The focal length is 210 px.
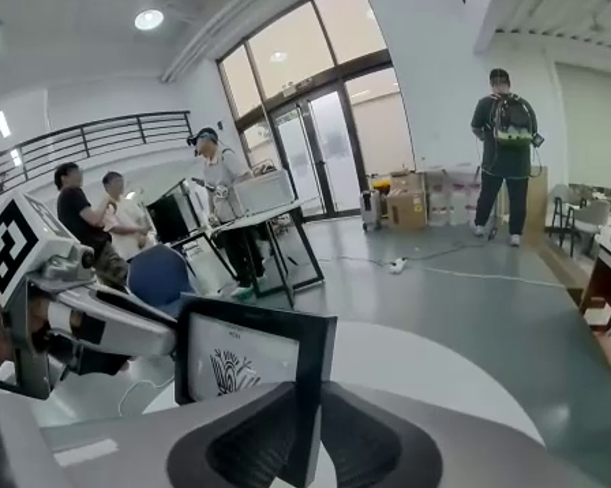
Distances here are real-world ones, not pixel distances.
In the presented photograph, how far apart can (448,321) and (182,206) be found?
2.605m

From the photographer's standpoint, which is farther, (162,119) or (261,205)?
(162,119)

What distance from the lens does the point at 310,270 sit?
6.781ft

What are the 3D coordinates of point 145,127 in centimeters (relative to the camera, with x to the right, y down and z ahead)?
(-359.5, -281.4, 381.2)

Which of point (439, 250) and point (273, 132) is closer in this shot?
point (439, 250)

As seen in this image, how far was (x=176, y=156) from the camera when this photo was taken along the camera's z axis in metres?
4.358

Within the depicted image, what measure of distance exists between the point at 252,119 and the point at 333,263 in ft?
13.154

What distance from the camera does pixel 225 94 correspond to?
4.346 m

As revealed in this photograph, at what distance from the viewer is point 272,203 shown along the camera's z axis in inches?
65.46

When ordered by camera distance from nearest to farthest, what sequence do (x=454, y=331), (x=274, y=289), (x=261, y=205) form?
(x=454, y=331)
(x=261, y=205)
(x=274, y=289)

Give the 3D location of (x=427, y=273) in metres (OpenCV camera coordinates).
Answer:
(1.028, 0.220, 1.572)

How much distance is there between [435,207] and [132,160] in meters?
5.615

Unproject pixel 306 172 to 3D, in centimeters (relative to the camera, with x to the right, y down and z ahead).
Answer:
(1.5, -150.0, 427.9)

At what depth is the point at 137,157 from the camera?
3613 mm

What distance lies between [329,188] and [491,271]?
3.297 metres

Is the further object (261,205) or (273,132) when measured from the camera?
(273,132)

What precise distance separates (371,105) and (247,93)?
2791mm

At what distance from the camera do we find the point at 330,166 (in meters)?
4.005

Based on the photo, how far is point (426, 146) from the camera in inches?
112.19

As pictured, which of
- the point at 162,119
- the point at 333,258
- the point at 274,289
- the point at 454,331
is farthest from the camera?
the point at 162,119

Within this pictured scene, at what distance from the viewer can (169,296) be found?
4.211ft

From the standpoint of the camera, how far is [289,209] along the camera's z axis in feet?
4.737

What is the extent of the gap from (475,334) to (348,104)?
12.859 feet
